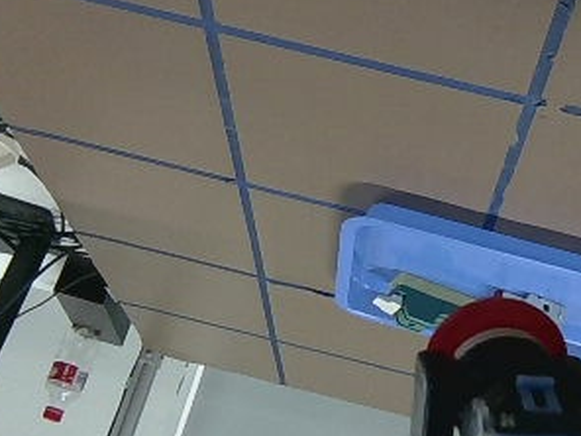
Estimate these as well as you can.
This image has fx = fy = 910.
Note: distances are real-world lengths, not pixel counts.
<question>How far are pixel column 428, row 30 and pixel column 411, row 352 from each other? Reply in plain English.</question>
<answer>Estimated: 66.9 centimetres.</answer>
<question>Find the distance between pixel column 124, row 315 and the camera. Reply in plain English.</question>
<answer>Estimated at 152.2 centimetres.</answer>
<question>What is the depth separation between pixel column 570, row 142 and pixel column 411, row 352, the farther of the two? Reply in plain English.</question>
<answer>Pixel column 411, row 352 is 52.9 centimetres farther back.</answer>
